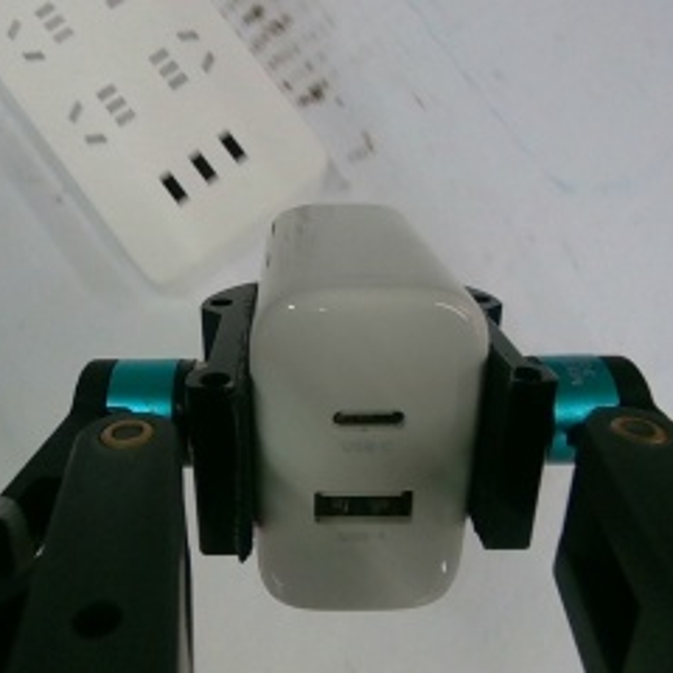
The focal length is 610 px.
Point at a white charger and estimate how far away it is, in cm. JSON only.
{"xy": [371, 329], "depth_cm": 8.2}
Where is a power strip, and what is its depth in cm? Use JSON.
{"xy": [169, 127], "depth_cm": 23.4}
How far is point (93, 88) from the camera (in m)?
0.23
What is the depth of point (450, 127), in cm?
26.9
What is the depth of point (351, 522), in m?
0.09
